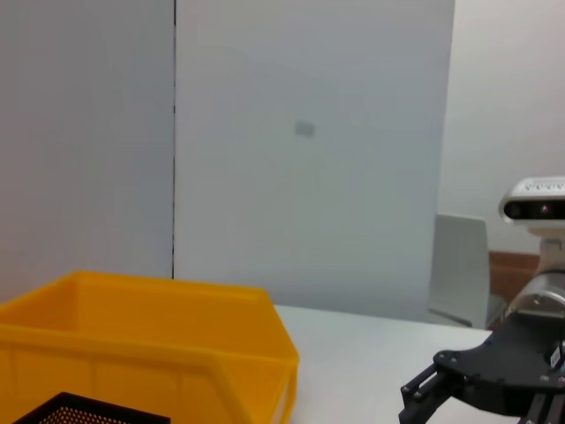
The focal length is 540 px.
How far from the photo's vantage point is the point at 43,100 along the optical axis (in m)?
0.525

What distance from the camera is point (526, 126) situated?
2.547 metres

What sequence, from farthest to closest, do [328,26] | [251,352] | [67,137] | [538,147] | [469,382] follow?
[538,147]
[328,26]
[67,137]
[251,352]
[469,382]

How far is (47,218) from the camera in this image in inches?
21.38

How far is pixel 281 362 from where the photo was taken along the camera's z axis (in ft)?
1.536

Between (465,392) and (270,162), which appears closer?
(465,392)

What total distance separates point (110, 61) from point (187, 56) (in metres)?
0.185

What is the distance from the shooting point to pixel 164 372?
354 millimetres

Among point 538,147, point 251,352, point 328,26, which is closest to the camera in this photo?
point 251,352

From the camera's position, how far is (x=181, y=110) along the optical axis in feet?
2.669

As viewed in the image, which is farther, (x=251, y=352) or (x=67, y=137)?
(x=67, y=137)

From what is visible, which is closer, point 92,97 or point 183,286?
point 183,286

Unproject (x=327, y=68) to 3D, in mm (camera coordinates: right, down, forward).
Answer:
(74, -212, 780)

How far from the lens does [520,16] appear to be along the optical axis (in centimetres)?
242.7

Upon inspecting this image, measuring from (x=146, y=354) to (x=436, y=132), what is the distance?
22.52 inches

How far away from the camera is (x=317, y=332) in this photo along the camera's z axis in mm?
694

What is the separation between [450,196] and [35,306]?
2472 millimetres

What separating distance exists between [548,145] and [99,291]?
2547mm

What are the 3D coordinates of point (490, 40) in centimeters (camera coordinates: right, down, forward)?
(97.0, -79.3, 246.6)

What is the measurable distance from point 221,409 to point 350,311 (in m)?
0.515

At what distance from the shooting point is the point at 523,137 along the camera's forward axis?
8.403 ft

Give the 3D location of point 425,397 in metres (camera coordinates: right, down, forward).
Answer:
(0.093, 0.114, 0.338)

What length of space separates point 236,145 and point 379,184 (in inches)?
8.77
